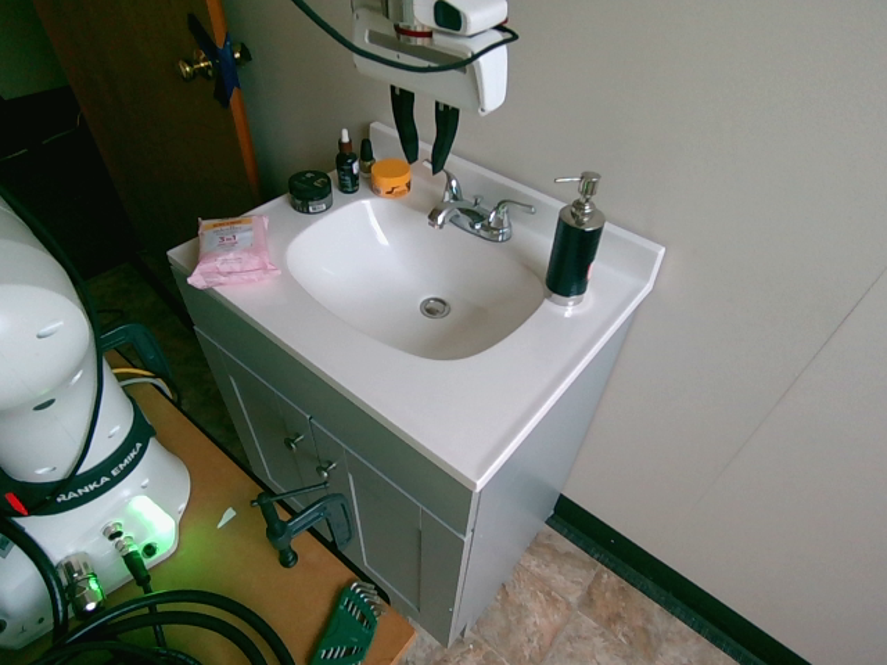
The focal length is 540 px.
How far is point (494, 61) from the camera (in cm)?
53.5
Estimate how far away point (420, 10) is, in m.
0.52
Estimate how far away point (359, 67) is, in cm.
63.8
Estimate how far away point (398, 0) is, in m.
0.52
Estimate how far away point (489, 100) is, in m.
0.55
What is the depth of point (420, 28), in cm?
54.5
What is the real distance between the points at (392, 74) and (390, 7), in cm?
8.3
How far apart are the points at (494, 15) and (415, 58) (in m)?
0.10
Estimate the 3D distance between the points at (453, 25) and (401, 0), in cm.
5.9
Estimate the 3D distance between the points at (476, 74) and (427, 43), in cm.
6.9
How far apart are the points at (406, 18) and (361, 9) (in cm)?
9.1
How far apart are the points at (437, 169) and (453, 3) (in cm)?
19.7
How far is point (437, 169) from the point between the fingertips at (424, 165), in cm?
2.6
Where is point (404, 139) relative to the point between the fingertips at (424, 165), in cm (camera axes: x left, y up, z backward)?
2.5, 2.7, 1.8
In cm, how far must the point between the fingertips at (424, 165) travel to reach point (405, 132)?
4.7
